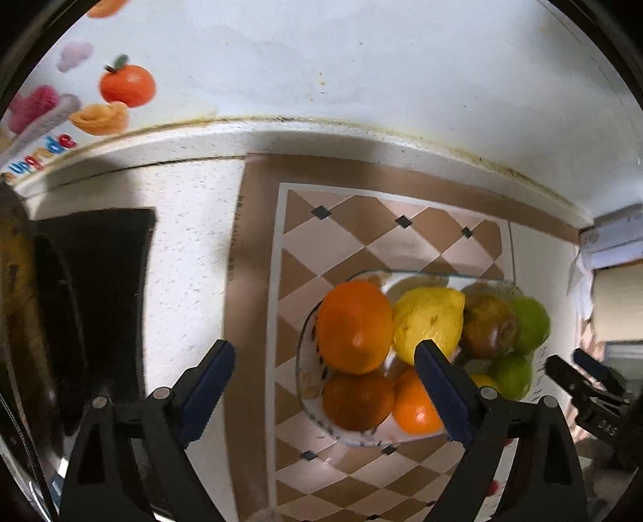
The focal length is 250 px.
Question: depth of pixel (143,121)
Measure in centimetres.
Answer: Around 17.4 centimeters

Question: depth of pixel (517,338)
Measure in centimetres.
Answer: Around 17.4 centimeters

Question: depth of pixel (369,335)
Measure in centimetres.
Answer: Around 14.8 centimeters

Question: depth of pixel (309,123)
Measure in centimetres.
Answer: Around 19.9 centimeters

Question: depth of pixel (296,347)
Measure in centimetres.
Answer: Around 20.1 centimeters

